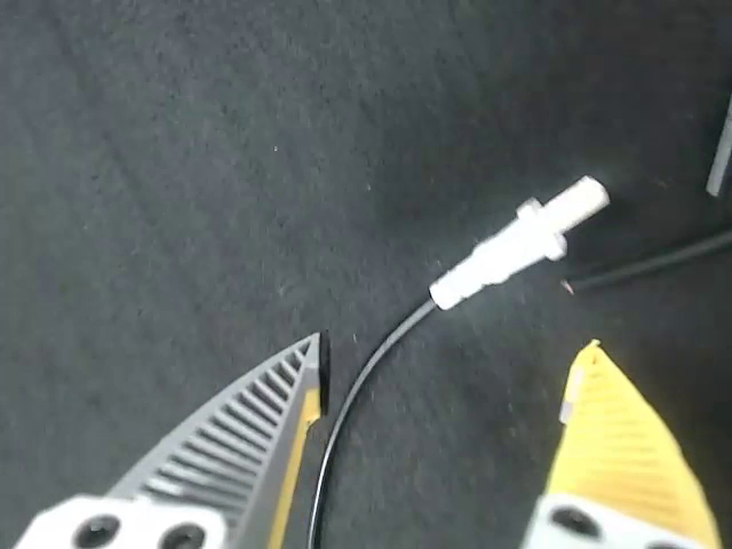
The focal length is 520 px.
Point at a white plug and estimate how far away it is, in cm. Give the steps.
Location: (532, 237)
Endpoints: (466, 298), (597, 182)
Apparent size = √((597 − 466)² + (298 − 182)²) = 175 px
Real size ≈ 4.6 cm
Depth = focal length × real size ÷ apparent size = 520 × 4.6 ÷ 175 = 13.7 cm
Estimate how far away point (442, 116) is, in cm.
14.2
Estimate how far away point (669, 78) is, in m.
0.132
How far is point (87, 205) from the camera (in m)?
0.164
